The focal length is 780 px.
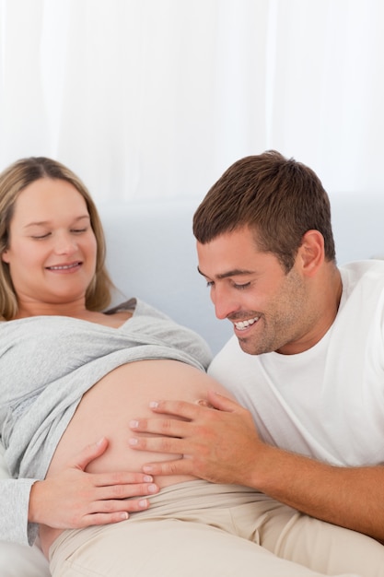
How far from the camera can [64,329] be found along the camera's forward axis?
5.73 feet

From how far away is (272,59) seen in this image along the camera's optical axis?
2.67 m

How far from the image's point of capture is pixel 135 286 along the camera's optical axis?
2.20 metres

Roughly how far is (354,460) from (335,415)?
0.31 feet

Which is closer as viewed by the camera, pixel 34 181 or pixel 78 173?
pixel 34 181

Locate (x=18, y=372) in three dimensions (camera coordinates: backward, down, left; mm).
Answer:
(-1684, 182, 374)

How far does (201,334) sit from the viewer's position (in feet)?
7.23

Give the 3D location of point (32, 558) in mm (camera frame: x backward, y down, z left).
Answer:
(-1472, 508, 300)

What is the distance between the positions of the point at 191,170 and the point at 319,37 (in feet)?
2.04

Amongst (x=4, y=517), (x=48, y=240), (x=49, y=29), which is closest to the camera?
(x=4, y=517)

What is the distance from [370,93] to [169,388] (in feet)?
5.10

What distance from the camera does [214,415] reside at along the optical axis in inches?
56.7

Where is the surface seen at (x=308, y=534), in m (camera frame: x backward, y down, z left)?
(-1.39, 0.44, -0.21)

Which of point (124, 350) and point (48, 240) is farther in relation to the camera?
point (48, 240)

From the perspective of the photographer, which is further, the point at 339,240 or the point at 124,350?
the point at 339,240

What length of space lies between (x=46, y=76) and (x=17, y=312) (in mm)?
774

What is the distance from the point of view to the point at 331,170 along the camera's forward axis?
2732 mm

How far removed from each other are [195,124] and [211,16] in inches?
13.5

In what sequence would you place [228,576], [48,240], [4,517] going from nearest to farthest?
[228,576] → [4,517] → [48,240]

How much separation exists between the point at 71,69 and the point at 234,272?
117 cm

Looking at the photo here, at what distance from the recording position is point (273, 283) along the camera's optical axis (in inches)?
59.4

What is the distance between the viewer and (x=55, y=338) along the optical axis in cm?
172

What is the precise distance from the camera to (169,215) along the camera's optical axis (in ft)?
7.36
